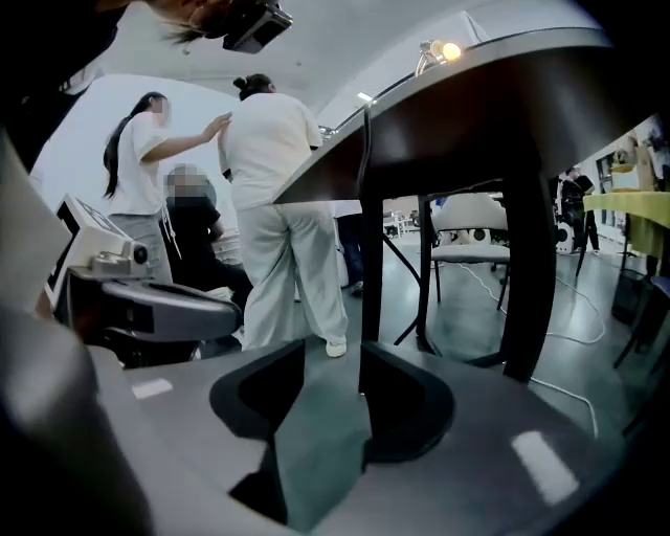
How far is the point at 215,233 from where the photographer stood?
0.911 meters

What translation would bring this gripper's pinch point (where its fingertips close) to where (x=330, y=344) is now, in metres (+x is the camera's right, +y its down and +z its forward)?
(-0.005, 0.393, 0.681)

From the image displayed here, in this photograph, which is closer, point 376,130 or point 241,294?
point 376,130

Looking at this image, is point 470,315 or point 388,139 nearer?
point 388,139

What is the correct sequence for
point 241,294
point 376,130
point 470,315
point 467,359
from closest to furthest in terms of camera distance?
1. point 376,130
2. point 467,359
3. point 470,315
4. point 241,294

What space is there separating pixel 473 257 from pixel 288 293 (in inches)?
32.94

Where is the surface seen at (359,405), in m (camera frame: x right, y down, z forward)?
(0.104, 0.552, 0.477)

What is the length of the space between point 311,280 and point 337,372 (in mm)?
466

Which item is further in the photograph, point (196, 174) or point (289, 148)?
point (196, 174)

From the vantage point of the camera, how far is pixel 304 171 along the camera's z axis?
235 millimetres

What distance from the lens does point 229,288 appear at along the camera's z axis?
0.962 m

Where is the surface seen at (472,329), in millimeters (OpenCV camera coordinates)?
(766, 368, 653)

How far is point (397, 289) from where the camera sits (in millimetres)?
1384

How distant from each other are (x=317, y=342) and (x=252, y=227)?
2.462ft

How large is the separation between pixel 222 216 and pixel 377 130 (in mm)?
1797

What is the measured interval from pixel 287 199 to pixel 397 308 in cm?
104.4

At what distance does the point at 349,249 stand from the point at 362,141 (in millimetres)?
1518

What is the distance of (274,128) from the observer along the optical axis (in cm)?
49.3

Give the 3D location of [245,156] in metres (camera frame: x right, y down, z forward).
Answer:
(-0.342, -0.416, 0.506)

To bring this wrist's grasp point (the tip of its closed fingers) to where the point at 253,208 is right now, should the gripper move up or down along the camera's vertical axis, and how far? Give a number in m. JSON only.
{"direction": "up", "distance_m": 0.256}

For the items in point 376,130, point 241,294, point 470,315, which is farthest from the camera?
point 241,294

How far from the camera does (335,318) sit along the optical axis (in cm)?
74.9

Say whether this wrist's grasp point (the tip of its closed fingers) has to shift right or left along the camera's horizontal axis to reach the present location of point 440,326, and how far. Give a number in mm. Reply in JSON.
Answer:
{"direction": "right", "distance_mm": 633}

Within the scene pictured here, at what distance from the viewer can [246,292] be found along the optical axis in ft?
3.517

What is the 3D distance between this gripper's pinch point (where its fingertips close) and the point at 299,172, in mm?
260

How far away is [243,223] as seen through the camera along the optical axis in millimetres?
580

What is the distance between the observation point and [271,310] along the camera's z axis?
65.6cm
